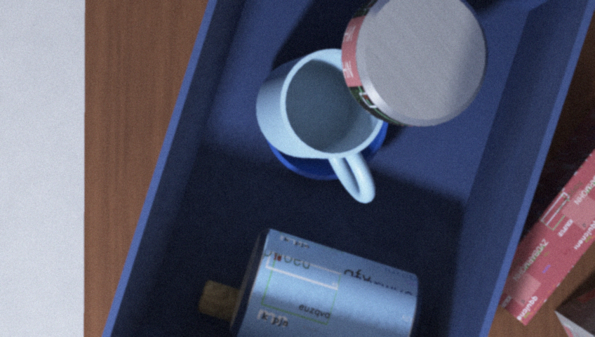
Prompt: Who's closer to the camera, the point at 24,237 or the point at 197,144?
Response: point at 197,144

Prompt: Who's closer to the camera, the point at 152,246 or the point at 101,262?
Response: point at 152,246

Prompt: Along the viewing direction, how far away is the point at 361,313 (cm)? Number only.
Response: 64.3

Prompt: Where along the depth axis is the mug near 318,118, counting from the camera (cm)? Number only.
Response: 71.0

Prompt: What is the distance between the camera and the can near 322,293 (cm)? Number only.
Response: 64.2

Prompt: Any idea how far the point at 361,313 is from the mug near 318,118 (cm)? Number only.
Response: 14.3

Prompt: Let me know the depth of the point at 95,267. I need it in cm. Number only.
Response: 73.5

